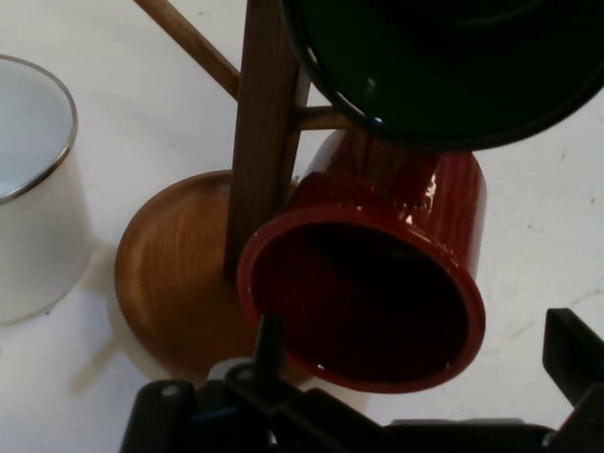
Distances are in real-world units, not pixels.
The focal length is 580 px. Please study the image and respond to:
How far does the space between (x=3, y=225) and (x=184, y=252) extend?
0.10 meters

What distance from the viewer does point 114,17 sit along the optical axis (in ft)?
1.64

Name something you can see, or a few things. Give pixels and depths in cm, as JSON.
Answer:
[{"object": "green mug", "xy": [449, 61], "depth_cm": 20.2}, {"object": "red mug", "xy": [381, 285], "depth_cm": 29.1}, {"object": "white mug", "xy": [28, 187], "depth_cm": 26.1}]

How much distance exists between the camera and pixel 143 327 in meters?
0.31

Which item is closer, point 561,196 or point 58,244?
point 58,244

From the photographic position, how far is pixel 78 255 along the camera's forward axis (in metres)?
0.33

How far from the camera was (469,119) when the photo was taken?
0.18 meters

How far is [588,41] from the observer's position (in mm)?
161

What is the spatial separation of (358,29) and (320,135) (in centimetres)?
25.2

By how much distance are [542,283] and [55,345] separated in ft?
0.97

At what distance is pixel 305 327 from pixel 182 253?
0.11 meters

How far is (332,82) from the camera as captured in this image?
0.17 metres

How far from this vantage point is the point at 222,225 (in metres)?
0.36

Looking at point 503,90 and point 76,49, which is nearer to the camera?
point 503,90

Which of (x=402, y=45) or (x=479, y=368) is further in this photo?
(x=479, y=368)

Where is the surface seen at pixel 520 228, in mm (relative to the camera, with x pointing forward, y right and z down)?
(412, 153, 2)

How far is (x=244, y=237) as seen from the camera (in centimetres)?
30.0

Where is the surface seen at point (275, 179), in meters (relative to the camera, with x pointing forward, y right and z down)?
(0.260, -0.012, -0.021)
